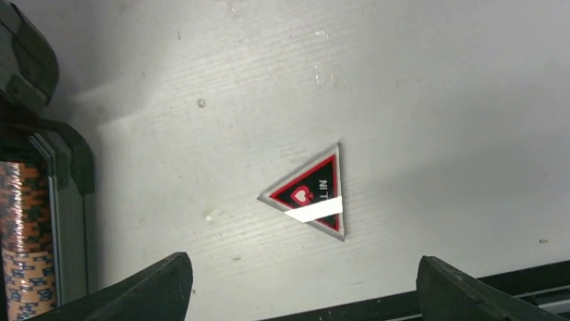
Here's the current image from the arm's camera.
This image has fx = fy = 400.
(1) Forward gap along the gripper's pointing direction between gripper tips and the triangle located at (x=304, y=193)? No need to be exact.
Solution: About 115 mm along the axis.
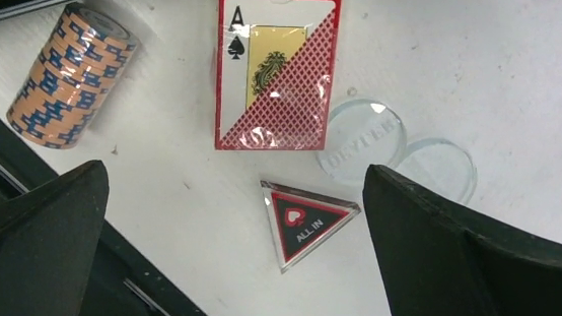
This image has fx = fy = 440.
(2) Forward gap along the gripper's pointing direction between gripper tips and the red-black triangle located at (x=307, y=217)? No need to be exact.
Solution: About 56 mm along the axis.
